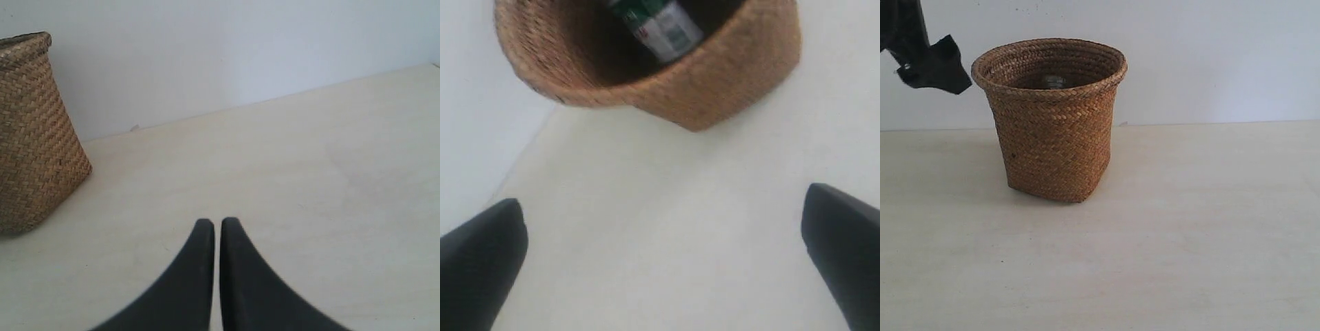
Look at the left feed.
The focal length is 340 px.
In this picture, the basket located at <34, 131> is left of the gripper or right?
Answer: left
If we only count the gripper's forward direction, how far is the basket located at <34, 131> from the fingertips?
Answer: 355 millimetres
